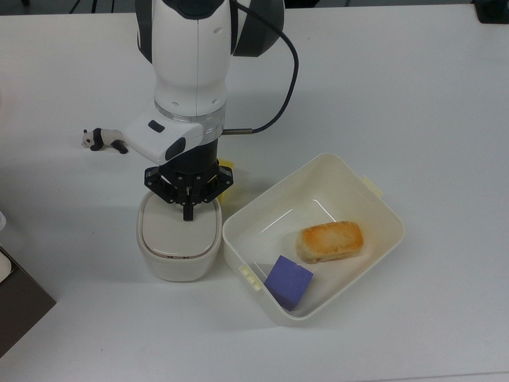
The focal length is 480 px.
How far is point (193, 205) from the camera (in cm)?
72.7
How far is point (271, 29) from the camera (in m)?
0.58
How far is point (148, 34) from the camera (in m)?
0.55
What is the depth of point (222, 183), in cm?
68.5
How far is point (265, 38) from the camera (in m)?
0.59
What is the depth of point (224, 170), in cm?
68.8
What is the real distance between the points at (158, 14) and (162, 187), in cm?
26.9
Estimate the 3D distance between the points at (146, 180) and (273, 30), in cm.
26.0
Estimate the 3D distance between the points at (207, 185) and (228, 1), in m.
0.29
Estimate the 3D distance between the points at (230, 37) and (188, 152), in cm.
15.5
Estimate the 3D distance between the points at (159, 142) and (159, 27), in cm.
12.7
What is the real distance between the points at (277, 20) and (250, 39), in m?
0.04
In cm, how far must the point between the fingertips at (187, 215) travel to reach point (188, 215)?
1.8
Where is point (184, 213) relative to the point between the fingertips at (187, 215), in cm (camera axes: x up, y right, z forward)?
0.4, -0.5, -2.1
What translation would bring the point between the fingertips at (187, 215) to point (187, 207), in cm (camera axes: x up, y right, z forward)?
1.3, 0.0, -2.4
